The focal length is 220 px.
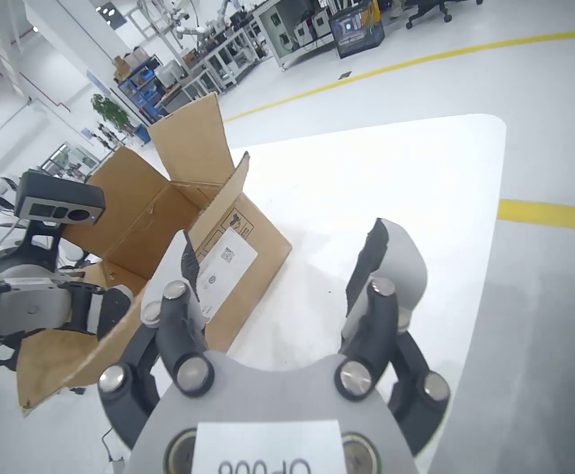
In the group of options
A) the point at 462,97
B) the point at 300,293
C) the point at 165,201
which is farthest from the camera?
the point at 462,97

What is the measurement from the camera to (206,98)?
0.267 m

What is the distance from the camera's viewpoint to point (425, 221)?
30.0 centimetres

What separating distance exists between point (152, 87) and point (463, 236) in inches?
263.77

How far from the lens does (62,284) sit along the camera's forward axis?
19.8 centimetres

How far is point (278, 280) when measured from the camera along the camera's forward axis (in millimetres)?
385

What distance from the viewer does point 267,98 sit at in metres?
3.000

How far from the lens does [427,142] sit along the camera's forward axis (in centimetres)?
37.3

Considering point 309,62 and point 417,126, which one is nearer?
point 417,126

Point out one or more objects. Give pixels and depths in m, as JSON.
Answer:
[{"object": "box", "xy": [134, 224], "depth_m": 0.487}]

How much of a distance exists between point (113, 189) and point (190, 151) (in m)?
0.227

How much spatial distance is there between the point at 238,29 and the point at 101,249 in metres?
5.853

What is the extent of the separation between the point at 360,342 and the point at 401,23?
11.292 ft

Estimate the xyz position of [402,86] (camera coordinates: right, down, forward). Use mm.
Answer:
(959, -1087, 1535)

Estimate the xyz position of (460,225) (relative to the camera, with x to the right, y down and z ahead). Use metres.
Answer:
(0.246, -0.008, 0.271)

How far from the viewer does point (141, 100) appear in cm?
500.4

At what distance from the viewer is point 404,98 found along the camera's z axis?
1448 mm

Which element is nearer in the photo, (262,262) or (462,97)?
(262,262)
